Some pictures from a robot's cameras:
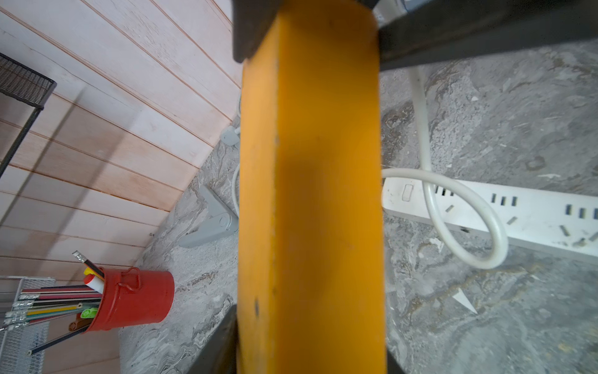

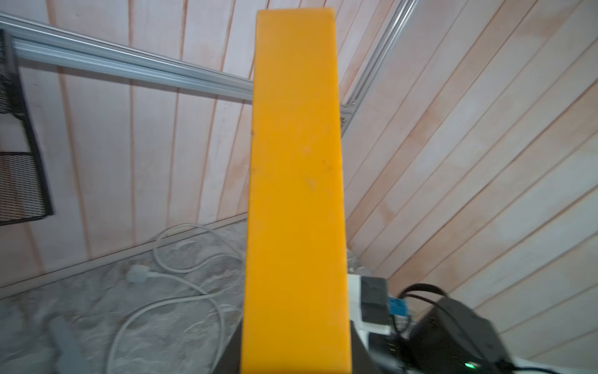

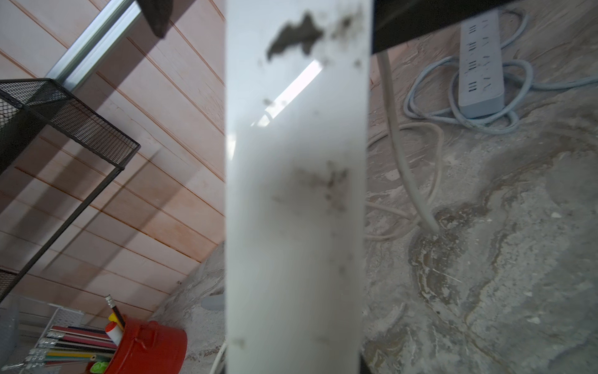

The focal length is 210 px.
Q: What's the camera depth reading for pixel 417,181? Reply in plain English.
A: Looks like 29.4 centimeters.
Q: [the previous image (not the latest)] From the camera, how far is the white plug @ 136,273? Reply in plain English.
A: Its depth is about 41.0 centimeters.
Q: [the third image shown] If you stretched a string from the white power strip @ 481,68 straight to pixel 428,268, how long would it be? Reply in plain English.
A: My estimate is 25.8 centimeters.
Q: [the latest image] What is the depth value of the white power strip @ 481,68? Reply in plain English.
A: The white power strip @ 481,68 sits about 28.8 centimeters away.
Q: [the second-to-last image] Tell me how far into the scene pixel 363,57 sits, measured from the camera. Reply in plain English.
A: Estimated at 65.3 centimeters.
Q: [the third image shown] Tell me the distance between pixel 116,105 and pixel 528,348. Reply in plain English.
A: Somewhere around 57.2 centimeters.
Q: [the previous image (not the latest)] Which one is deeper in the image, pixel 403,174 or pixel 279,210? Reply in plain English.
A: Pixel 403,174 is the farther one.
